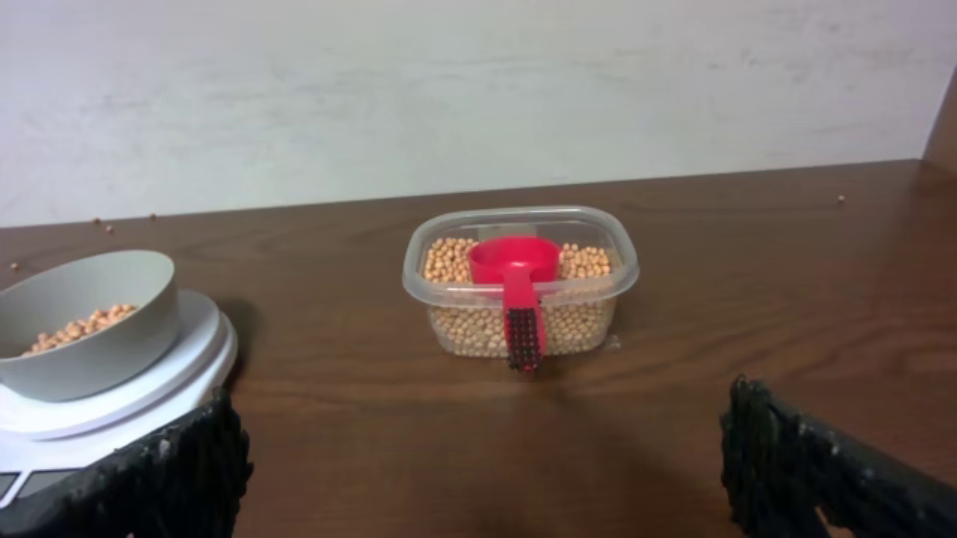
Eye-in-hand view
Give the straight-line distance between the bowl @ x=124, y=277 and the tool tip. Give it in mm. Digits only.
366
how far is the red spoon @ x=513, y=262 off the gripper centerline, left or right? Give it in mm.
right by 27
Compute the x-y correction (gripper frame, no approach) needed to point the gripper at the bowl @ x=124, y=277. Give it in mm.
left by 259, down by 83
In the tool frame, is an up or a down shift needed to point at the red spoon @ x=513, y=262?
down
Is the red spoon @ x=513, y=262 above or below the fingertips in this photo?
above
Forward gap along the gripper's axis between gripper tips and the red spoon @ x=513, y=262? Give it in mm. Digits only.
249
